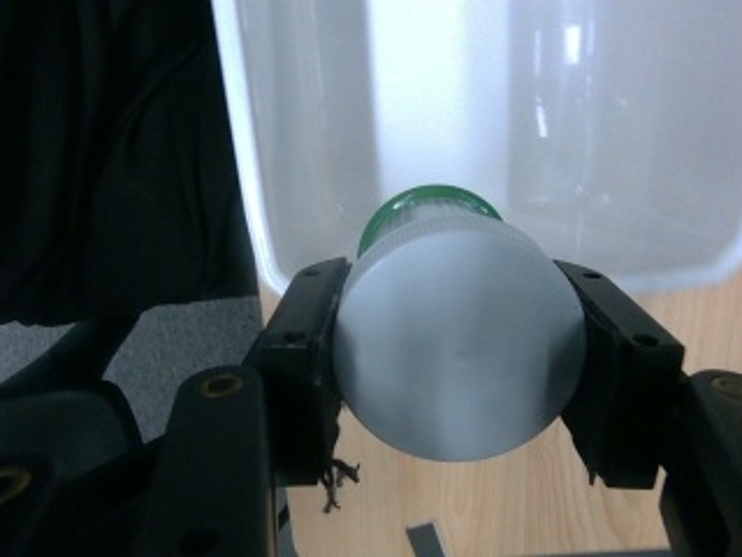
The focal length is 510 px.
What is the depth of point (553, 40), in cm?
27.4
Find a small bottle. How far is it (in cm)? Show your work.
Location: (460, 326)
Endpoints: (343, 287), (579, 373)
Size in the image = √((579 - 343)² + (373 - 287)²) = 251 px
Actual size ≈ 4.1 cm
Depth = focal length × actual size / size in the image = 510 × 4.1 / 251 = 8.3 cm
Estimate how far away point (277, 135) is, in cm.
27.2
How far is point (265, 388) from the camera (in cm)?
7.4
